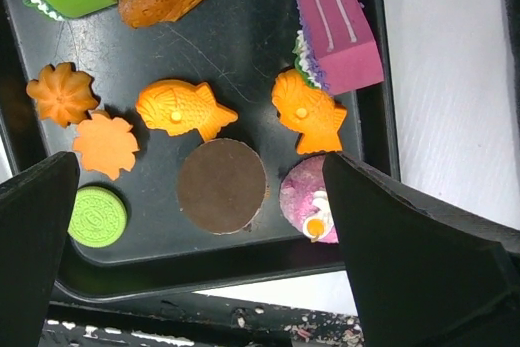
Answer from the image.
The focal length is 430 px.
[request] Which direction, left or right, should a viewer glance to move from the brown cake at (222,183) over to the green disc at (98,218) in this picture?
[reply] left
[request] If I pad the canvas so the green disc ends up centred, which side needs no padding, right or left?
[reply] right
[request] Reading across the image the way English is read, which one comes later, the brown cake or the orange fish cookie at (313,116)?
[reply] the orange fish cookie
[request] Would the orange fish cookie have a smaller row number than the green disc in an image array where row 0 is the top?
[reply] yes
